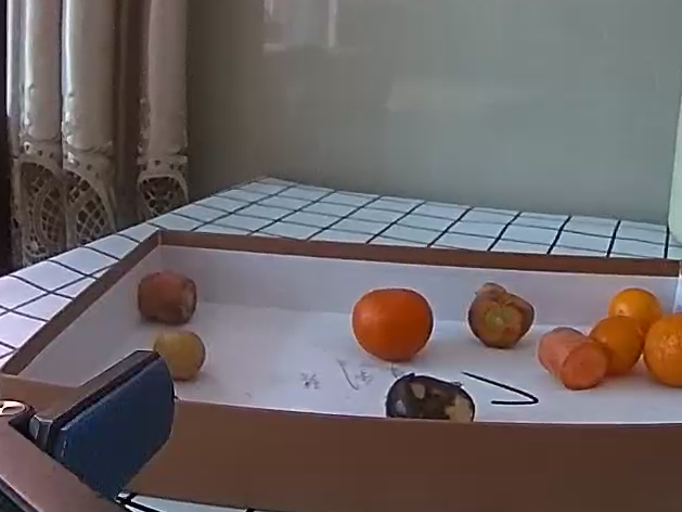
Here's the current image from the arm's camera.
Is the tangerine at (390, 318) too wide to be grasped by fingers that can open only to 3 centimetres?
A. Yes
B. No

A. Yes

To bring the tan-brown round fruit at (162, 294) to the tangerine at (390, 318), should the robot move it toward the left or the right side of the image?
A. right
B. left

A. right

